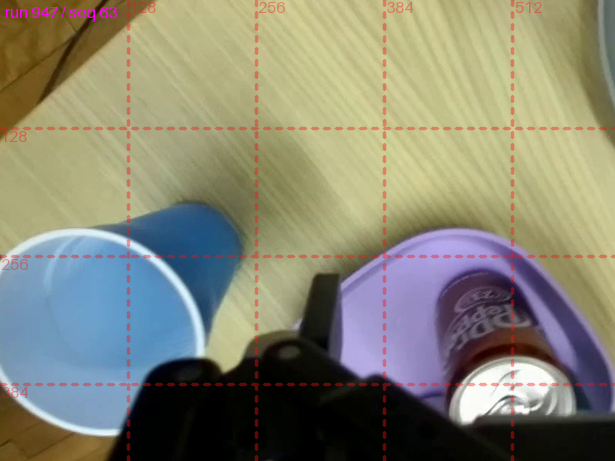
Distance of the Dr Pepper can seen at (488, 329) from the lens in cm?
About 25.4cm
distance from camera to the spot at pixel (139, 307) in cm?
About 32.9cm
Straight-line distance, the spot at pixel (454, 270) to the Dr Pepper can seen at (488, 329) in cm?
About 8.1cm
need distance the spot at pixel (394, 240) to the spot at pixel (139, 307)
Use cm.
About 14.8cm
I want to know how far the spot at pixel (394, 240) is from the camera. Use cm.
About 33.7cm
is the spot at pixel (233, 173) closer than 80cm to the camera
Yep
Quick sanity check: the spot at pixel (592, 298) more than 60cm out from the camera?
Nope
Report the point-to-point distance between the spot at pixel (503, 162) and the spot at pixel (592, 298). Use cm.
About 10.3cm
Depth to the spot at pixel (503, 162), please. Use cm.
About 31.2cm
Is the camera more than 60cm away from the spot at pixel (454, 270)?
Nope
